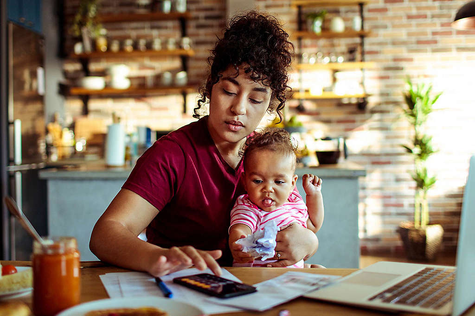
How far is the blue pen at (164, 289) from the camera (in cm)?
90.3
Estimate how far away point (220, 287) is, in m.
0.925
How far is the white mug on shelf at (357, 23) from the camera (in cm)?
458.6
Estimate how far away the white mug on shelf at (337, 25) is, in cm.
459.0
